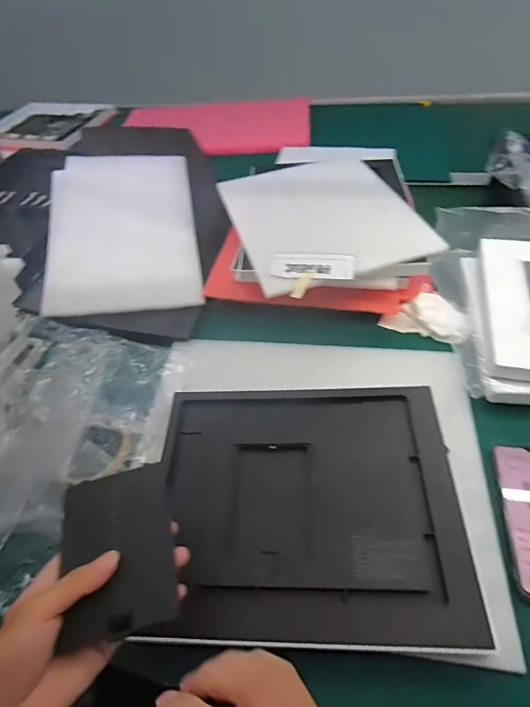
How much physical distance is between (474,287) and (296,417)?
0.317m

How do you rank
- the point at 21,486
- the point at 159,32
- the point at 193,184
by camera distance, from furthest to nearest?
the point at 159,32, the point at 193,184, the point at 21,486

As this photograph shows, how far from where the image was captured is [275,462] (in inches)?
17.82

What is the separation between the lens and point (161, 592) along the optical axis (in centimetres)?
30.3

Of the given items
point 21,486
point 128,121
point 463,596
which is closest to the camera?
point 463,596

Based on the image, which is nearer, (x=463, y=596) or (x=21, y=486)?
(x=463, y=596)

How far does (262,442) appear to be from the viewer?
0.468 meters

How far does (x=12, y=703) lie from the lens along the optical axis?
263 mm

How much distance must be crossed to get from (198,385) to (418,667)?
1.187 ft

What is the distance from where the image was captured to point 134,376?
57.1 centimetres

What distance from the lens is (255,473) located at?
446mm

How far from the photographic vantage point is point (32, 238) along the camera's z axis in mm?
743

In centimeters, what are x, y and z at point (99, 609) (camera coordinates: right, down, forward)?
(-11.3, 17.3, 29.3)

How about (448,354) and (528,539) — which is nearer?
(528,539)

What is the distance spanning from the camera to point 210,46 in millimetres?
1949

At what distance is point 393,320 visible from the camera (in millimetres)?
591

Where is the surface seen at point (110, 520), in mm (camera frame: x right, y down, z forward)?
(-120, 130, 336)

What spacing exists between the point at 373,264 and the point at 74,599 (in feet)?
1.536

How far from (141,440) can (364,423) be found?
0.827 feet

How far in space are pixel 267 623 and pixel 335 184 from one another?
0.629 meters

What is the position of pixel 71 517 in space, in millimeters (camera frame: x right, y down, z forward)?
(-152, 129, 339)

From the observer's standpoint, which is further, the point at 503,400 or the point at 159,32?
the point at 159,32

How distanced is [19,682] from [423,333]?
1.738 feet
